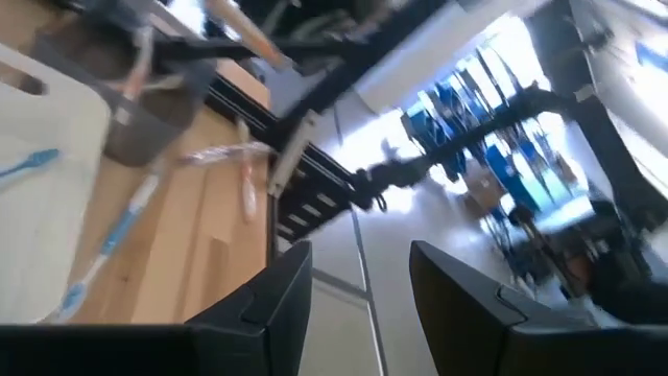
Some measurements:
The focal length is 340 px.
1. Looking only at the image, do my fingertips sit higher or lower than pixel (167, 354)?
Higher
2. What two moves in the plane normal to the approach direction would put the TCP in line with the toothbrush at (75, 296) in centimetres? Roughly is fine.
21 cm to the left, 11 cm down
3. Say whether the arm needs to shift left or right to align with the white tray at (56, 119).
Left
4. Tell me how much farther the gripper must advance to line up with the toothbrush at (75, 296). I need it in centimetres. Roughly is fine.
12 cm
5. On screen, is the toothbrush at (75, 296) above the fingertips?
No
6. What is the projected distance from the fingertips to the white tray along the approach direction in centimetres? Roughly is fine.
19 cm
